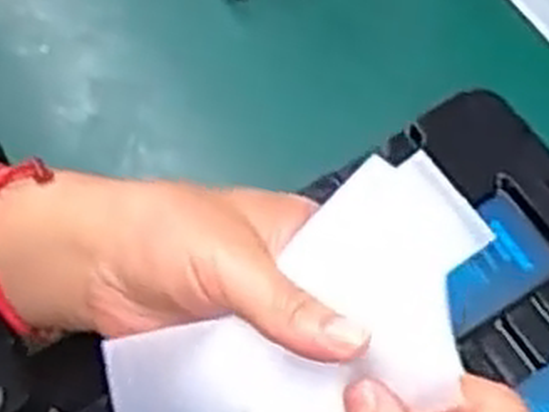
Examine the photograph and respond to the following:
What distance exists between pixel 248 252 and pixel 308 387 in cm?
5.3

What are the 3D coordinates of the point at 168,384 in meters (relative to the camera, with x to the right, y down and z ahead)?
(-0.037, 0.061, 0.379)

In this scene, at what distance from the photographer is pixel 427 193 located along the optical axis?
0.356 metres

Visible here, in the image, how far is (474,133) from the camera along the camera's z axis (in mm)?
472

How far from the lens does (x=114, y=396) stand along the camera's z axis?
14.76 inches

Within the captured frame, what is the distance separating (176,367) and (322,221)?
72 mm

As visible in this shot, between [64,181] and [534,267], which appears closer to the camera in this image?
[64,181]

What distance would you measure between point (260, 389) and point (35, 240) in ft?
0.311

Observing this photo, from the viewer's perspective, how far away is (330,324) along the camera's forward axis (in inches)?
13.60

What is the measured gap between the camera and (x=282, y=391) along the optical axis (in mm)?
378

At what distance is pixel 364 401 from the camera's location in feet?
1.142

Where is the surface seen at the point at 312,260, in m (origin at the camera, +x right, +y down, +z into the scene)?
(0.013, 0.018, 0.363)

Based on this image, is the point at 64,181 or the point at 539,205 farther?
the point at 539,205

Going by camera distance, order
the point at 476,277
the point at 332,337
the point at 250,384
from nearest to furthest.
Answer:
the point at 332,337
the point at 250,384
the point at 476,277

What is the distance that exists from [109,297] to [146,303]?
0.015 meters

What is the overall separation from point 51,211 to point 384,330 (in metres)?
0.125

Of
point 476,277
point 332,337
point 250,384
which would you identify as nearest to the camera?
point 332,337

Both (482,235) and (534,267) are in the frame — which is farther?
(534,267)

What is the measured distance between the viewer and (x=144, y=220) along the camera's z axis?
37.1cm

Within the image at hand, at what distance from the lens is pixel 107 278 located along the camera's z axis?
377mm

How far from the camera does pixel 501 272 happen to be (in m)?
0.444

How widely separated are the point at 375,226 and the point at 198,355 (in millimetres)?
77

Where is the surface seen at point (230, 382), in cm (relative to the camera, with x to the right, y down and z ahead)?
(-1.5, 6.2, 38.1)
